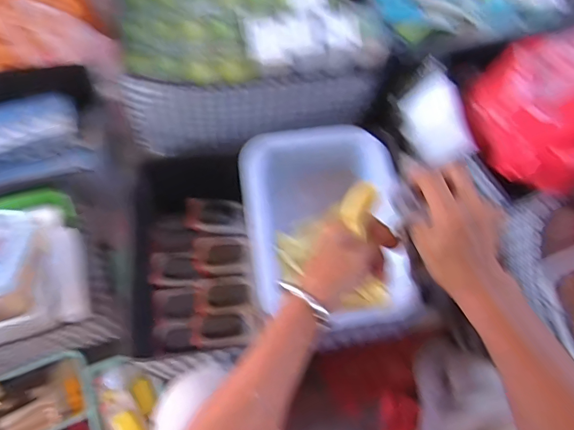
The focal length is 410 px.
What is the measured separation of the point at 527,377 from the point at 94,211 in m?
0.768

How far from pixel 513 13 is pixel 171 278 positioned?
893 mm

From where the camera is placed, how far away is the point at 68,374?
73.0 cm

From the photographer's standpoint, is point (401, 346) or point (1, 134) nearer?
point (401, 346)

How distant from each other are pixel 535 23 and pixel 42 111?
3.510 ft

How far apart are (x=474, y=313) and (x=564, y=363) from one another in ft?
0.263

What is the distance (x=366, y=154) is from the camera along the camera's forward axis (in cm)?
64.9

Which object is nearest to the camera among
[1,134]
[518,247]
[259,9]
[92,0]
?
[518,247]

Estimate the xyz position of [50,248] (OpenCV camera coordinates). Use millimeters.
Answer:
(-369, 54, 633)

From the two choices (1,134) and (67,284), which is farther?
(1,134)

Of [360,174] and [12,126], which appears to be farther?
[12,126]

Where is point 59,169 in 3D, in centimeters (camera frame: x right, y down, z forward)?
(-44.4, -8.7, 79.9)

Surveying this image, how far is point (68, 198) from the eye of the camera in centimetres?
76.6

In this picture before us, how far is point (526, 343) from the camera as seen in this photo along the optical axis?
347 mm

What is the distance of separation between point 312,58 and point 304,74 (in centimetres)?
2.8

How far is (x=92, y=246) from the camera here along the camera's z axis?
728 mm

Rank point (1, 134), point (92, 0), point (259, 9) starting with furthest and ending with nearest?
point (92, 0) → point (1, 134) → point (259, 9)

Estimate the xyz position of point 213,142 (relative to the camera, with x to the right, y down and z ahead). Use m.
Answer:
(-0.138, -0.133, 0.776)

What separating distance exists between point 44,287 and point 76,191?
0.249 m

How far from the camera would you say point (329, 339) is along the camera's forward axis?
0.567 meters

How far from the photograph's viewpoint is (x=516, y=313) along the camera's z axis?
35.9 centimetres

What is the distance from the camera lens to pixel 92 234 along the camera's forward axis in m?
0.738

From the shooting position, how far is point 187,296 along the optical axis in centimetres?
64.4
